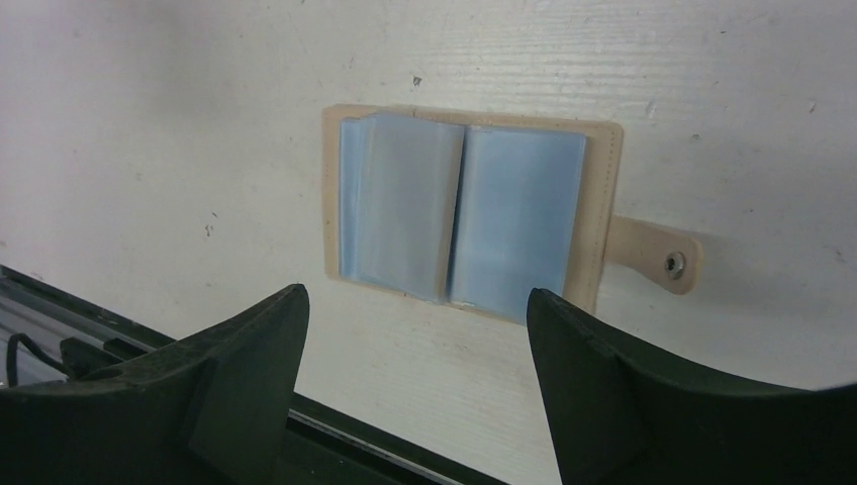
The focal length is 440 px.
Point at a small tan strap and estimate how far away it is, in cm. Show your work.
Location: (647, 252)
Opposite edges: (645, 276), (661, 226)
Size in pixels = √((661 − 645)² + (276 − 226)²) = 52 px
Actual size ≈ 2.2 cm
Distance = focal length × actual size ÷ size in pixels = 440 × 2.2 ÷ 52 = 18.6 cm
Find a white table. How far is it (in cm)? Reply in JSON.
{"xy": [153, 121], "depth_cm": 32.8}
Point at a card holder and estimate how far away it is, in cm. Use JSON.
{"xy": [602, 193], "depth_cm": 20.0}
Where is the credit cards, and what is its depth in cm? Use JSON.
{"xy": [515, 216], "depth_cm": 21.5}
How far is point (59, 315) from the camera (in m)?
0.459
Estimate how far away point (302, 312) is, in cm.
14.3
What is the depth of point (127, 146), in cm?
34.8
